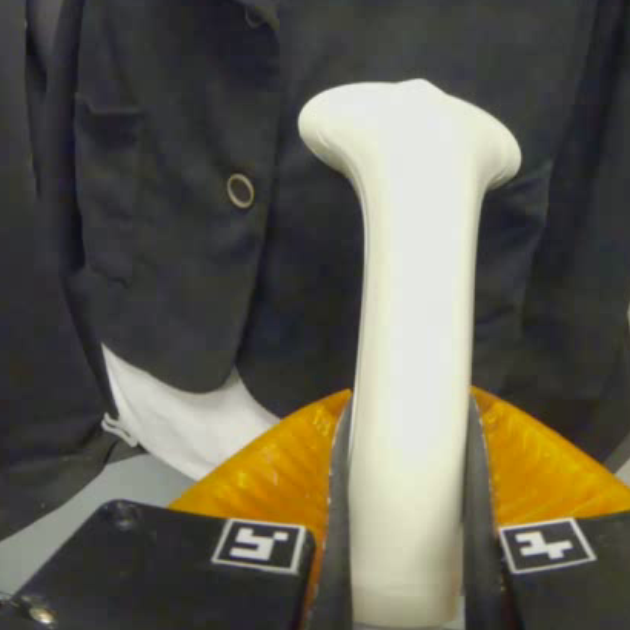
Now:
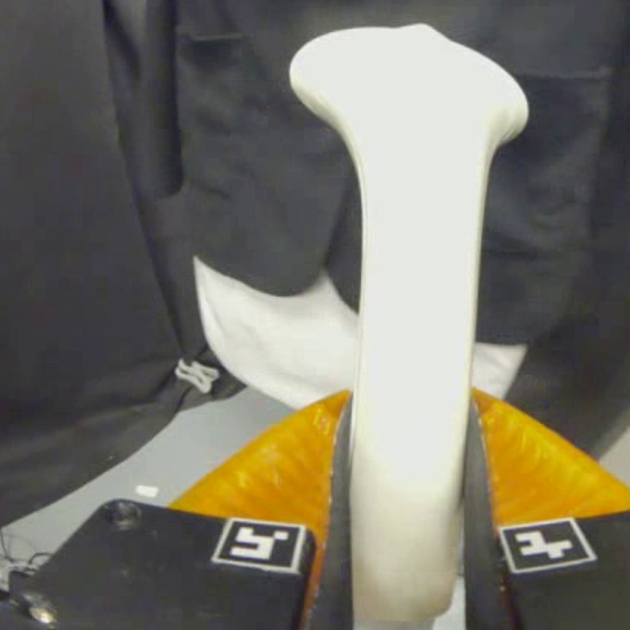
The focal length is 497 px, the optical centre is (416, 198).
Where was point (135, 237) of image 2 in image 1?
[54, 290]
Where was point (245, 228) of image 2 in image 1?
[147, 319]
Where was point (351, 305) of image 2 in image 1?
[263, 403]
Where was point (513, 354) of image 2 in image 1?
hidden
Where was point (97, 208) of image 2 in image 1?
[16, 258]
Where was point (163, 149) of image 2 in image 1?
[66, 222]
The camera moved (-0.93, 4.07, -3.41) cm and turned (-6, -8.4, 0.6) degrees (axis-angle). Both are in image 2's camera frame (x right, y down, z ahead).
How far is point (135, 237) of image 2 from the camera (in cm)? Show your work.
Same point in image 1: (54, 290)
Lens distortion: too large to triangulate
Depth by eye ≈ 105.5 cm
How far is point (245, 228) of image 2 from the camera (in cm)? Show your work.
Same point in image 1: (147, 319)
Lens distortion: too large to triangulate
Depth by eye ≈ 39.3 cm
